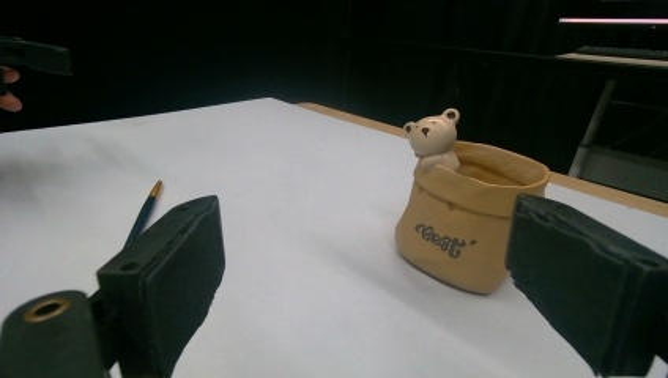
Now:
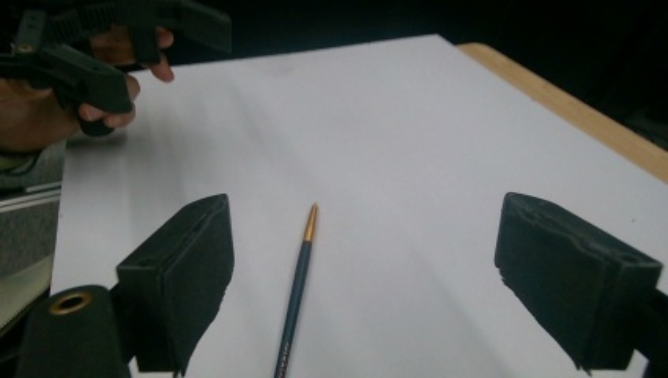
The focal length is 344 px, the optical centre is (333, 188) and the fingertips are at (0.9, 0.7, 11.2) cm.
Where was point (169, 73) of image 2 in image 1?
[14, 102]
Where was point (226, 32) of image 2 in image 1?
[64, 58]
